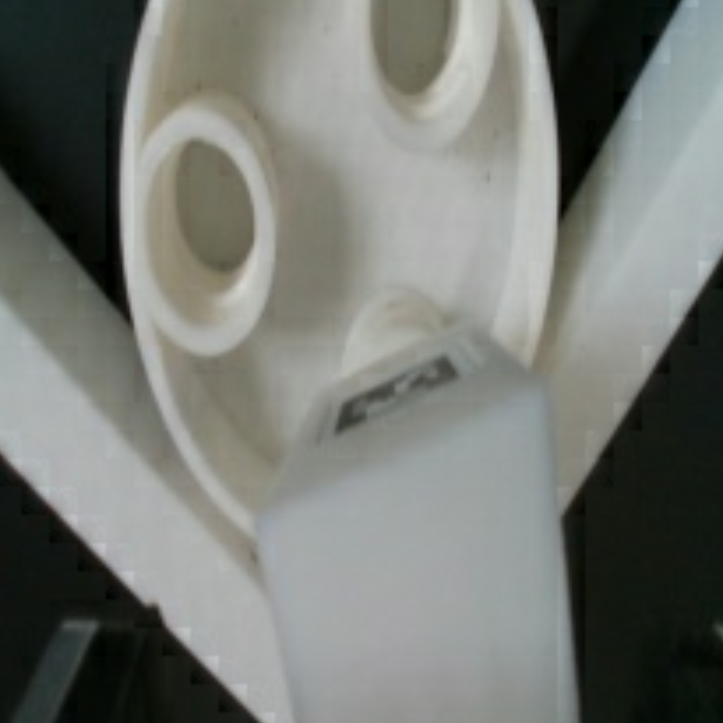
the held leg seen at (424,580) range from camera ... 7.0 cm
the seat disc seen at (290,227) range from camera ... 15.8 cm
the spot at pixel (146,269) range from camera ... 13.4 cm
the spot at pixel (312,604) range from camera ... 6.9 cm
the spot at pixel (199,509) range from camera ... 15.0 cm
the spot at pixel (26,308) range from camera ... 13.7 cm
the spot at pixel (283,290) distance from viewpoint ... 16.2 cm
